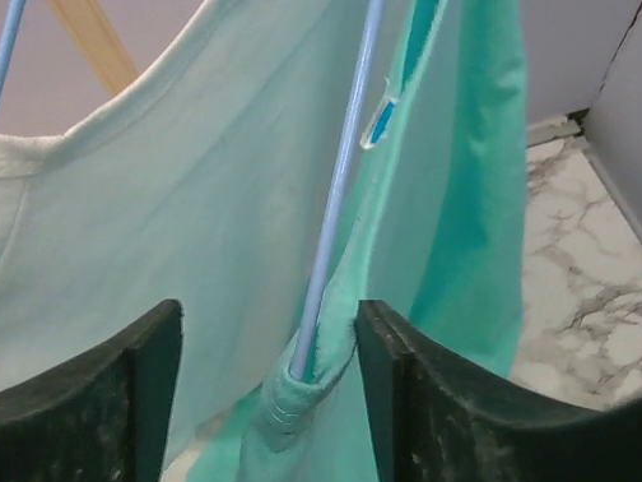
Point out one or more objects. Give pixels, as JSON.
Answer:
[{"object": "blue hanger", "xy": [340, 194]}]

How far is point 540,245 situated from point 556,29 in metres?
0.243

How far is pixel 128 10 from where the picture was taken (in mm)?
423

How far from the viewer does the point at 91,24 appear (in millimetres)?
296

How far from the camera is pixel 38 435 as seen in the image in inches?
2.40

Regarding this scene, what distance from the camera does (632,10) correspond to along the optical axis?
0.575 meters

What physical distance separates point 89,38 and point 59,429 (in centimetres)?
30.0

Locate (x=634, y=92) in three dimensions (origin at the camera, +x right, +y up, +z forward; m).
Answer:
(0.374, 0.177, 0.616)

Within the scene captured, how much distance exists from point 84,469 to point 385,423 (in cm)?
6.4

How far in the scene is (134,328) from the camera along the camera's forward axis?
11.6 cm

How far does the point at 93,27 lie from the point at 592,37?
551 mm

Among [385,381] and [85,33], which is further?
[85,33]

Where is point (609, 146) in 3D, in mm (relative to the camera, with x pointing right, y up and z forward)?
(378, 124, 675)

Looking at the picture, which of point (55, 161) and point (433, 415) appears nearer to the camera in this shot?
point (433, 415)

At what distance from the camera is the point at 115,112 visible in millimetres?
181

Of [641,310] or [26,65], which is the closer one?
[26,65]

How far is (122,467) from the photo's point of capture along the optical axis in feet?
0.300

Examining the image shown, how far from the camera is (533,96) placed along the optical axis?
0.658 metres
